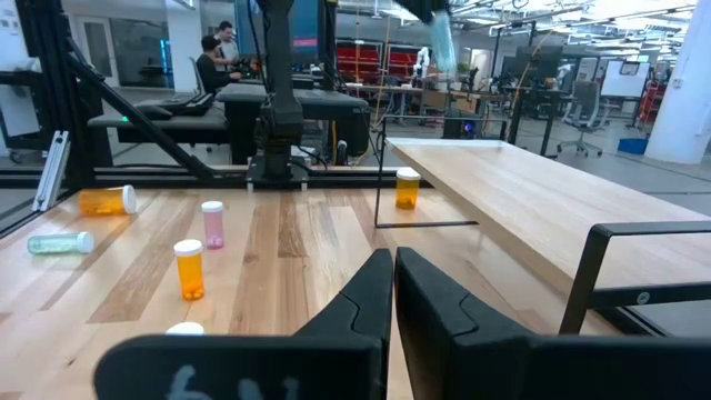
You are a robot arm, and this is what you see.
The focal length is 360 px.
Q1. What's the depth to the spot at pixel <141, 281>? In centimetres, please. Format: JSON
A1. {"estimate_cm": 41.0}

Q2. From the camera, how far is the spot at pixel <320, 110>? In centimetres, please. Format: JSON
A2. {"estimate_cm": 114.1}

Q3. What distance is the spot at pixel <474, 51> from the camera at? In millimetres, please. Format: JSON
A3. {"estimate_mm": 3877}

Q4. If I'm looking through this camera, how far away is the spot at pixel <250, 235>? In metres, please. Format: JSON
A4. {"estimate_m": 0.539}

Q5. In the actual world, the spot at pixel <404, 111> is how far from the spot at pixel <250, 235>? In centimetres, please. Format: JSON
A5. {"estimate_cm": 355.5}

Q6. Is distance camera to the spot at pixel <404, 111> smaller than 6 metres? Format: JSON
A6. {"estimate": true}

